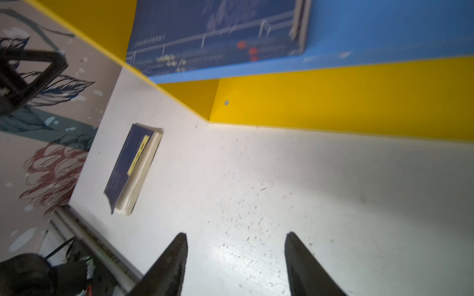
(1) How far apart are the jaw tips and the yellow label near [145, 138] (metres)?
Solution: From the fingertips, the distance to the yellow label near [145, 138] comes to 0.372 metres.
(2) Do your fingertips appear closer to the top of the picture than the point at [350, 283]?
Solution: Yes.
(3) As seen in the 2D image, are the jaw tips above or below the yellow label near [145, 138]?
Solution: The jaw tips appear below the yellow label near [145, 138] in the 2D image.
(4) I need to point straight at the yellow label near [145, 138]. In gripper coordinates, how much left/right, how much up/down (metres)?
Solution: In the gripper frame, pointing the fingers straight at the yellow label near [145, 138] calls for a shift of 0.209 metres to the left and 0.075 metres down.
